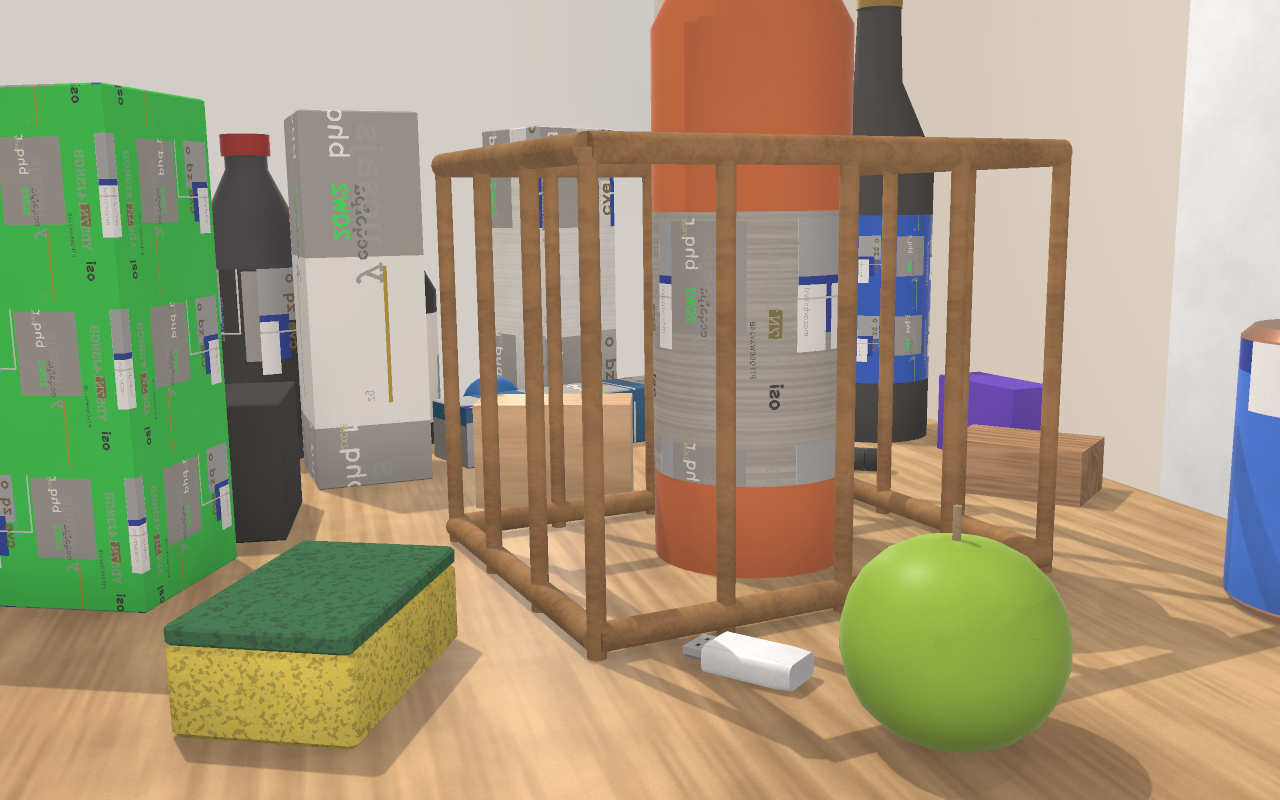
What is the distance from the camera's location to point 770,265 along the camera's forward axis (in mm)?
475

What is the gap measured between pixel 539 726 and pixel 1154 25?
14.465 ft

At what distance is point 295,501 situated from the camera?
1.979 ft

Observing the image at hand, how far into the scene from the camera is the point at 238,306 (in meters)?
0.716

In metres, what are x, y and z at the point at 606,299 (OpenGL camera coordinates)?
(-0.024, 0.073, -0.841)

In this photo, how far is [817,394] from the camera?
1.613ft

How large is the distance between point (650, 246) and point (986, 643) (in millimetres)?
316

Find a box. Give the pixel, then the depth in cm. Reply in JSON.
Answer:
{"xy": [359, 295], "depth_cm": 65.5}

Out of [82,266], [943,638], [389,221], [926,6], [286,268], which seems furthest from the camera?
[926,6]

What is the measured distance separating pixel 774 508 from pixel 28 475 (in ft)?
0.989

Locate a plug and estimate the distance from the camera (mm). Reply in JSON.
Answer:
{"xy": [752, 660], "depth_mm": 384}

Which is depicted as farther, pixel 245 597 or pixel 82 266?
pixel 82 266

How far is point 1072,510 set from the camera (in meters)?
0.600

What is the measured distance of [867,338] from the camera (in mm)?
765

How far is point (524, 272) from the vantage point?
43.7cm

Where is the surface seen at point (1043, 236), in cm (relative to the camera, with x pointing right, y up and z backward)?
(157.7, 63.9, -453.6)

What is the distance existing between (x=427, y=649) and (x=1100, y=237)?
14.422ft

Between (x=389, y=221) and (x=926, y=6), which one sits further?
(x=926, y=6)

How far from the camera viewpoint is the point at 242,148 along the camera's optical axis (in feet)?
2.354
